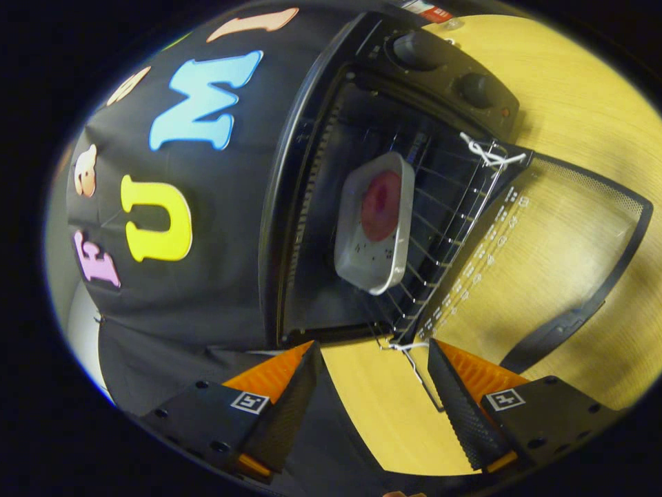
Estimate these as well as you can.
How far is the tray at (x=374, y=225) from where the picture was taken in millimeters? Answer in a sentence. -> Its depth is about 241 millimeters.
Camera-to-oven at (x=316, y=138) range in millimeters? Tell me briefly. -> Close to 115 millimeters.
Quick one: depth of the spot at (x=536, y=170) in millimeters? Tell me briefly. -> 128 millimeters or so.
